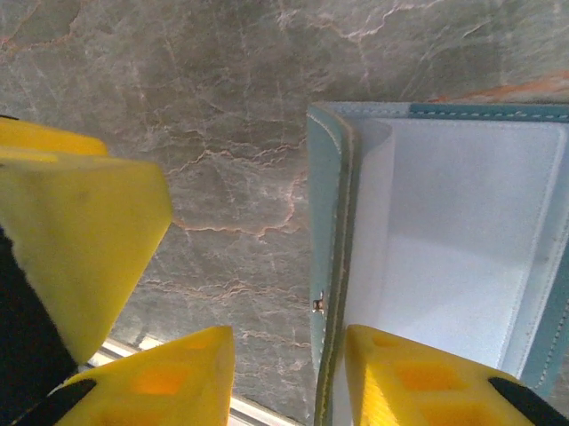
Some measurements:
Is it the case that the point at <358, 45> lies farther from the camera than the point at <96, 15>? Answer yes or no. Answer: No
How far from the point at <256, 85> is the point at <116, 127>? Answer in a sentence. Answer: Taking depth into account, the point at <116, 127> and the point at <256, 85> are 7.9cm apart.
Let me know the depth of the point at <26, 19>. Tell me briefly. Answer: From the lens, the point at <26, 19> is about 16.3cm away.
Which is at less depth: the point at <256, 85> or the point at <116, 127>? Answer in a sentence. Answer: In the comparison between the point at <256, 85> and the point at <116, 127>, the closer to the camera is the point at <256, 85>.
